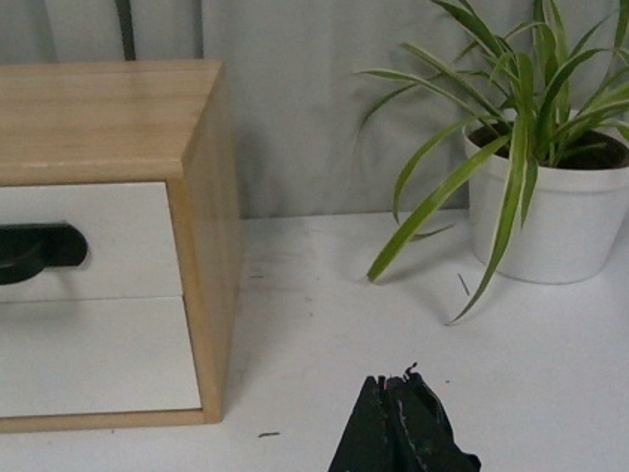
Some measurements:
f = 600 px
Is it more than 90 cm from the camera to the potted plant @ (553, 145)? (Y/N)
N
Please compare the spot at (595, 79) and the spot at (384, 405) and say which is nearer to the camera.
The spot at (384, 405)
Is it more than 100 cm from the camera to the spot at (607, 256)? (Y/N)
N
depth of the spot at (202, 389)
40.9 cm
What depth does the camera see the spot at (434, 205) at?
52.0 cm
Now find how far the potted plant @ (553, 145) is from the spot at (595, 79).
8.4 cm
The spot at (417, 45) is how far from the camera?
59.9 cm
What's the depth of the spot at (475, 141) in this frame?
58.1 cm
